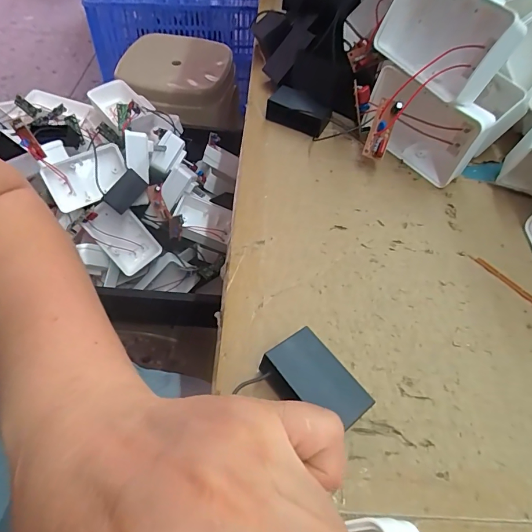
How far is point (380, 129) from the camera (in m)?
0.27
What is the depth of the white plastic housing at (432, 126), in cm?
28.6
